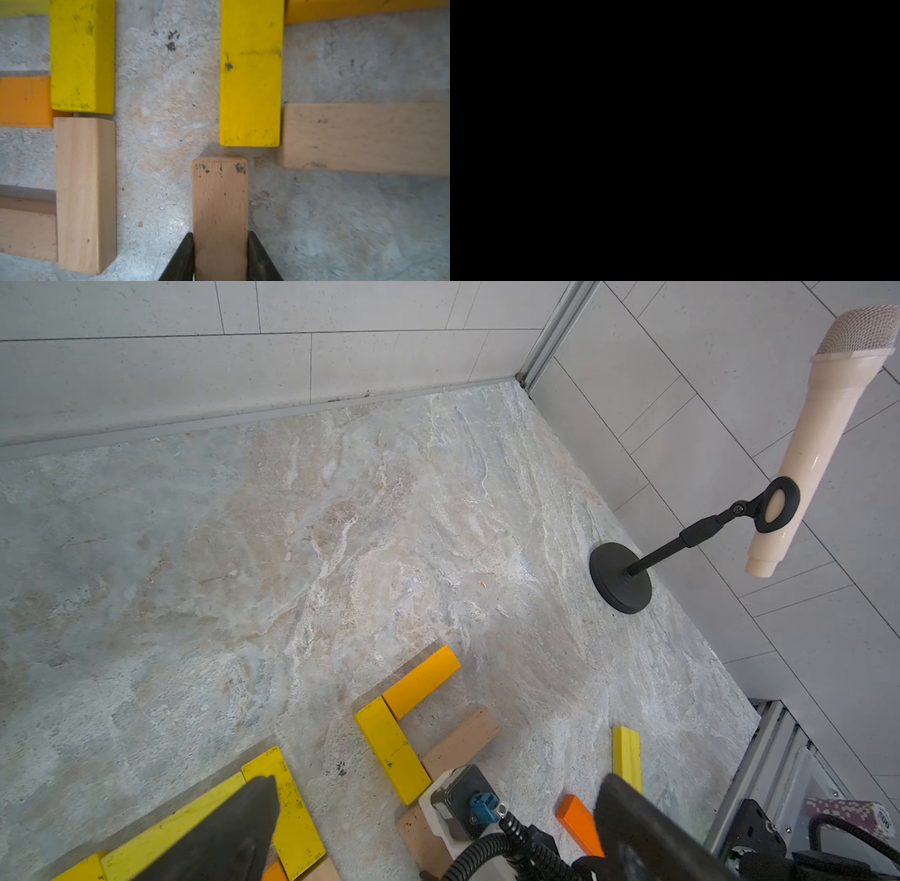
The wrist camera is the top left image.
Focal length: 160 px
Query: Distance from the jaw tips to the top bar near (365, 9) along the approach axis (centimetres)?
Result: 3.6 centimetres or so.
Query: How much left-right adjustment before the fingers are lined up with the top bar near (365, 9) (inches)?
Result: Best guess: 2.8 inches to the right.
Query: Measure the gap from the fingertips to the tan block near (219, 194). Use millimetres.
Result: About 33 millimetres straight-line.
